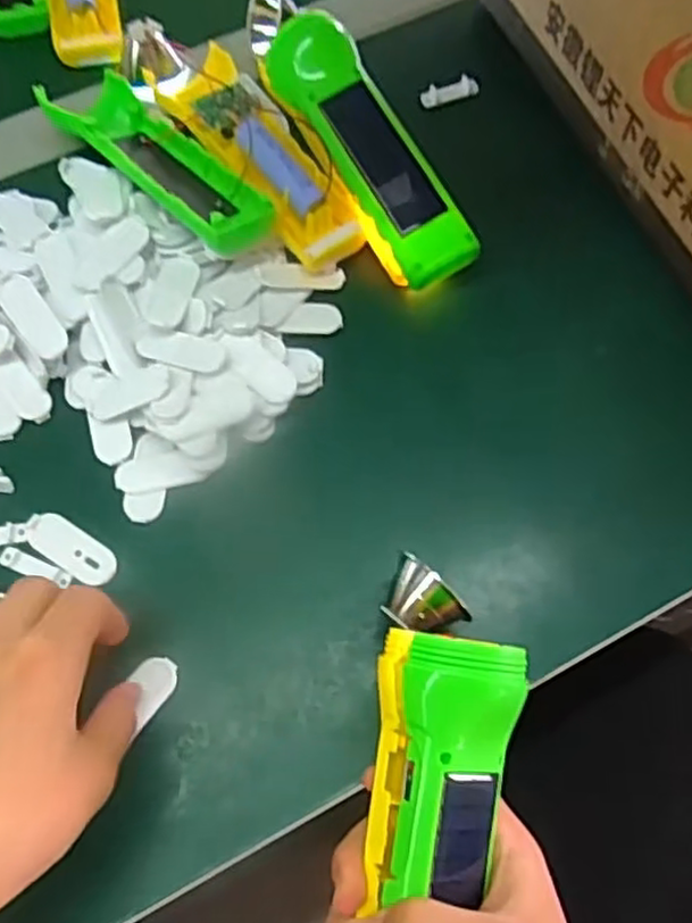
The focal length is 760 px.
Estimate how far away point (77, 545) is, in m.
0.368
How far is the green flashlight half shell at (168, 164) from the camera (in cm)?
40.7
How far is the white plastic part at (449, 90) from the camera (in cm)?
46.7
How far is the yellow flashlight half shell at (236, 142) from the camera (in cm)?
42.4
